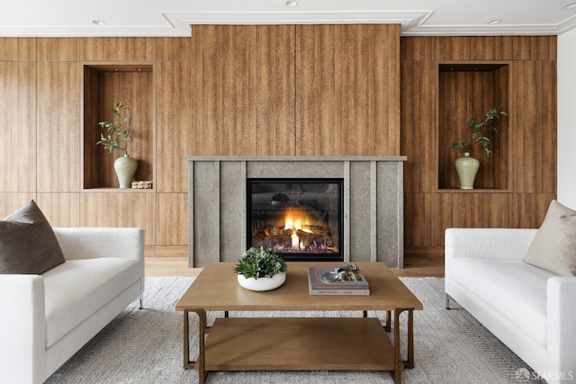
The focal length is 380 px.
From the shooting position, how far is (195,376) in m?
1.83

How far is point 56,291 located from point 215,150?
7.62ft

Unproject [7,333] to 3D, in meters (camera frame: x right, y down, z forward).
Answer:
(-1.12, 0.56, 1.53)

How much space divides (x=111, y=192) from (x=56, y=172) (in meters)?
0.66

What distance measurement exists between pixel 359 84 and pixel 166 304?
9.04 ft

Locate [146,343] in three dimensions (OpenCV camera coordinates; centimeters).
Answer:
(-81, 86, 218)

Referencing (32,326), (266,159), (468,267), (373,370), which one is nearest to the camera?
(32,326)

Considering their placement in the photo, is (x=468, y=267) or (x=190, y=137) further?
(x=190, y=137)

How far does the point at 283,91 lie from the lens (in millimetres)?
3939

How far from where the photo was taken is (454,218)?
13.9ft

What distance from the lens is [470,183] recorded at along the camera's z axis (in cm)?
433

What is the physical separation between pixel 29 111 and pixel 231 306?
3.95m

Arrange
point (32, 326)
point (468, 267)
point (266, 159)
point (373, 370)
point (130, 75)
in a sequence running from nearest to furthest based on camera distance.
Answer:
point (32, 326)
point (373, 370)
point (468, 267)
point (266, 159)
point (130, 75)

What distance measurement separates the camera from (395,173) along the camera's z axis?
12.7 ft

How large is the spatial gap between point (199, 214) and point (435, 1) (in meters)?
3.00

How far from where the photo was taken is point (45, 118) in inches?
169

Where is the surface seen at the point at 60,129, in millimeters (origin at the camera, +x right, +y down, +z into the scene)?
(-2550, -697, 4293)

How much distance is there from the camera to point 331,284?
1844mm

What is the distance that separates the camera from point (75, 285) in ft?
6.45

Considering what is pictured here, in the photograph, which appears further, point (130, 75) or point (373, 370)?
point (130, 75)

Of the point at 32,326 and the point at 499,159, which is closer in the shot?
the point at 32,326

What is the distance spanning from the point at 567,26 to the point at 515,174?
1608mm

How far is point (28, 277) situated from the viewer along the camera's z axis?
5.07 ft
